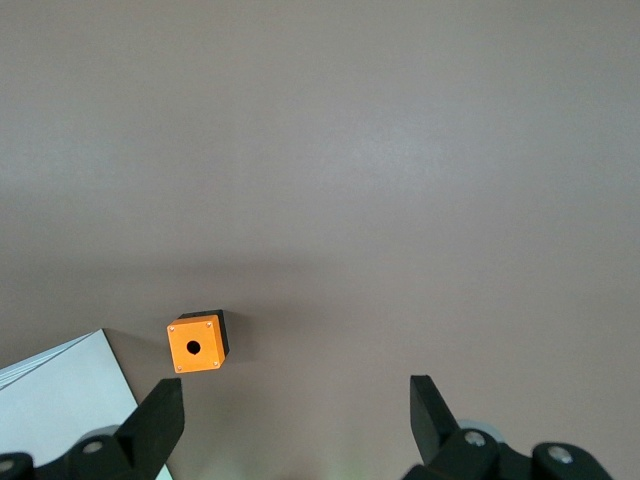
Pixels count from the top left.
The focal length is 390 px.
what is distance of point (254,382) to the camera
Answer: about 660 mm
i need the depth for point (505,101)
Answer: about 593 mm
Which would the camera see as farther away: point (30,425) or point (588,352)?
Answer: point (588,352)
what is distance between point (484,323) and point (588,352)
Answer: about 183 mm
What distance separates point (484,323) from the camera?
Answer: about 638 mm
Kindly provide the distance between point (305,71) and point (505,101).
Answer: about 312 mm
